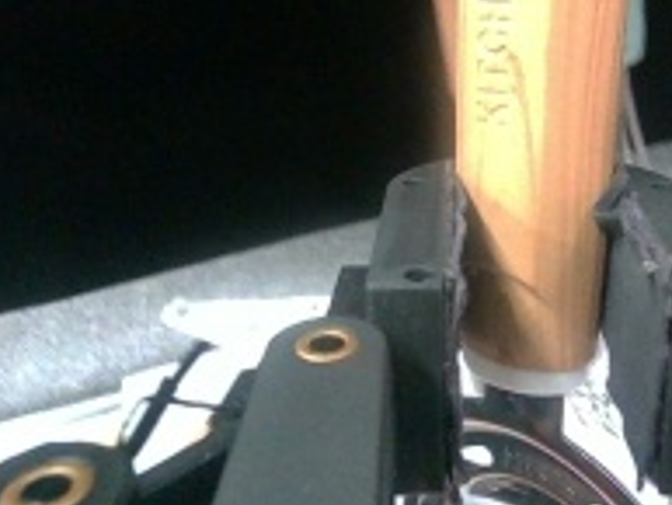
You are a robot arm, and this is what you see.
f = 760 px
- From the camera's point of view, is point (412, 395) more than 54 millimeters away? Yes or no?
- yes
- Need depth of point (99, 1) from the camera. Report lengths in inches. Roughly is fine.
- The camera is 45 inches from point (99, 1).
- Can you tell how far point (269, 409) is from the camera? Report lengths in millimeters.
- It's roughly 66 millimeters from the lens.
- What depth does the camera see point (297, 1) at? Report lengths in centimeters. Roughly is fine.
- Looks like 118 centimeters.
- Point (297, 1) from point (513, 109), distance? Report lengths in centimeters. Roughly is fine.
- About 116 centimeters apart.
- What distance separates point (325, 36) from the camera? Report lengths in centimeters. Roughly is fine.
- Somewhere near 123 centimeters.
